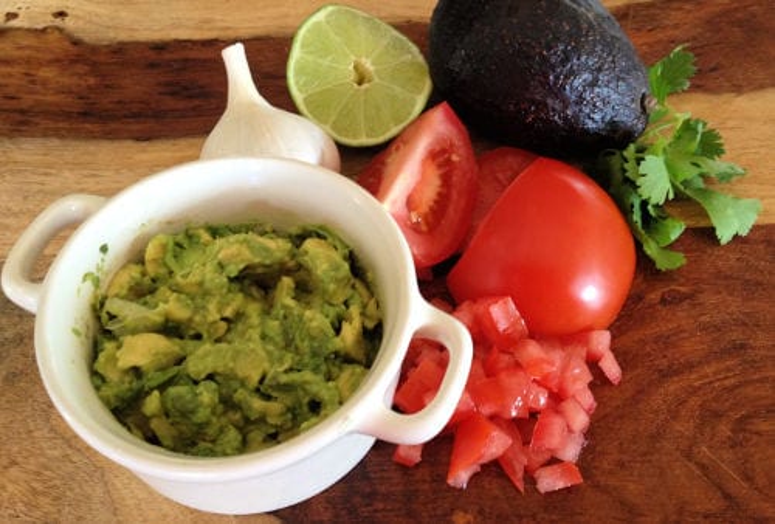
From the camera's point of view, which is nearer: the spot at x=423, y=132 or the mashed avocado chunk at x=234, y=335?
The mashed avocado chunk at x=234, y=335
The pile of diced tomato at x=510, y=397 to the mashed avocado chunk at x=234, y=335, how far? Round it. Spell it out.
Ten centimetres
Estimate the distance that separates the spot at x=168, y=250 and the cilantro sprig at x=675, y=171. Round it. Spell it out.
Eighteen centimetres
In three-dimensional space, how far apart are the spot at x=423, y=132 and the spot at x=95, y=321? Round it. Spell it out.
Fourteen centimetres
What's the range from the camera to the pile of diced tomato at x=510, y=397? Round it. Spell it out.
Forty-two centimetres
What depth does the camera see the cilantro sprig at x=675, y=171 at? Round it. Spell it out.
Forty-six centimetres
Range to the spot at x=168, y=250? Round it. Spell it out.
Forty-one centimetres
What's the z-distance of the spot at x=275, y=313 from the camera? Round it. Spell it out.
Thirty-nine centimetres
